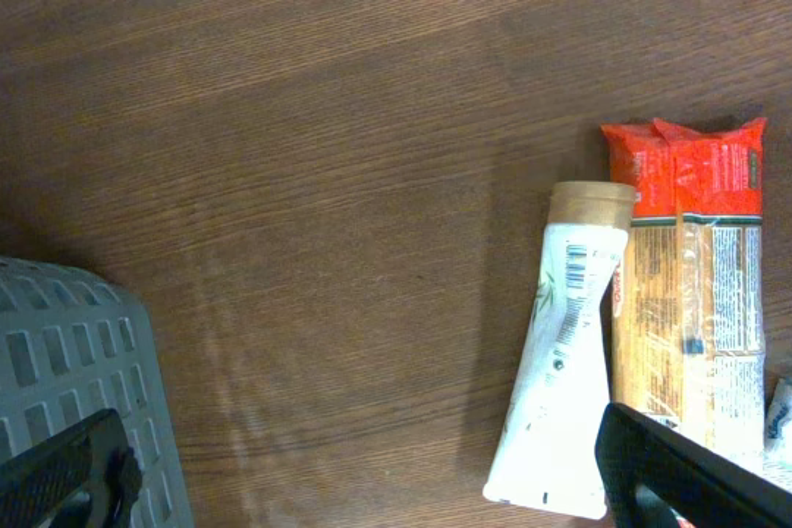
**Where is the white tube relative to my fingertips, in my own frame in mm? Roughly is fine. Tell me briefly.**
Looks like 117 millimetres right, 188 millimetres down and 146 millimetres forward.

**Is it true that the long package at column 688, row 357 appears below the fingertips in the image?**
No.

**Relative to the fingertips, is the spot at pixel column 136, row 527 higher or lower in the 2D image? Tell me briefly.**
The spot at pixel column 136, row 527 is lower in the 2D image.

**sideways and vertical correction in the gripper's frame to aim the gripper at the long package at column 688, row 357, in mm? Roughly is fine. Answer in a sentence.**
The sideways and vertical offset from the gripper's axis to the long package at column 688, row 357 is 196 millimetres right and 104 millimetres down.

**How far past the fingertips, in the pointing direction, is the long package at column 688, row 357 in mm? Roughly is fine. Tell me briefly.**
163 millimetres in the pointing direction.

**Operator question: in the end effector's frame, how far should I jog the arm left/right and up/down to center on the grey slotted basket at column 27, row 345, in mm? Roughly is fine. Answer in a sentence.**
Aligning the claw with the grey slotted basket at column 27, row 345 in the gripper's frame takes 160 millimetres left and 60 millimetres down.

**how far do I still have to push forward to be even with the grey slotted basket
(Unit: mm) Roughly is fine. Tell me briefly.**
113 millimetres or so.

